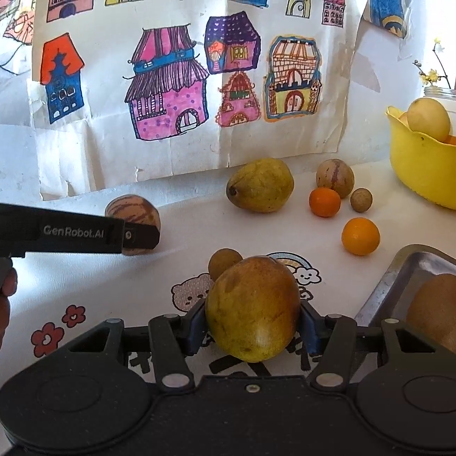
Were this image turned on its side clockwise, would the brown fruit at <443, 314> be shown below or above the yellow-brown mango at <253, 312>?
Below.
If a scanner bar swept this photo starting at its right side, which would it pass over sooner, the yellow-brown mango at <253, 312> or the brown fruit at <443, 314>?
The brown fruit.
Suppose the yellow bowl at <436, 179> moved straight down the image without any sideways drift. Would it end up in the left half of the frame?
No.
